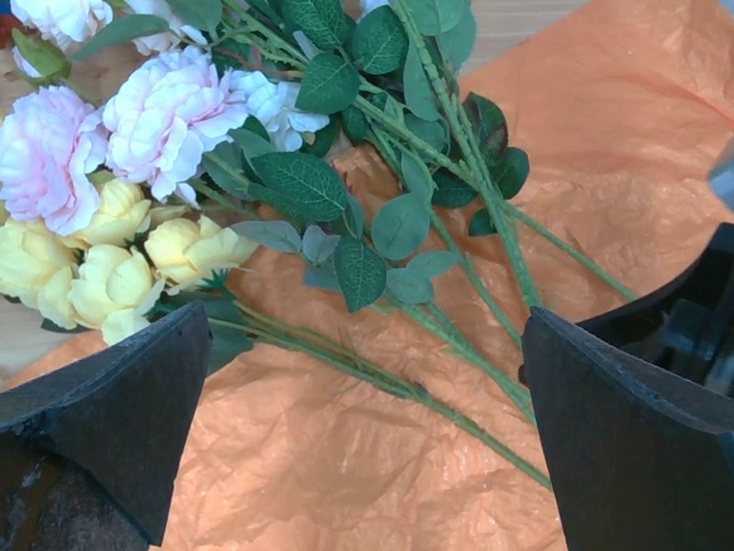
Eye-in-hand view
Query: How far must I translate sideways so my jaws align with the orange-yellow paper at pixel (326, 468)?
[1] left by 25 mm [2] right by 25 mm
Result: 1
Query: tcp to the orange-yellow paper at pixel (326, 468) along the approach axis, how far
[1] 24 mm [2] 44 mm
Result: 1
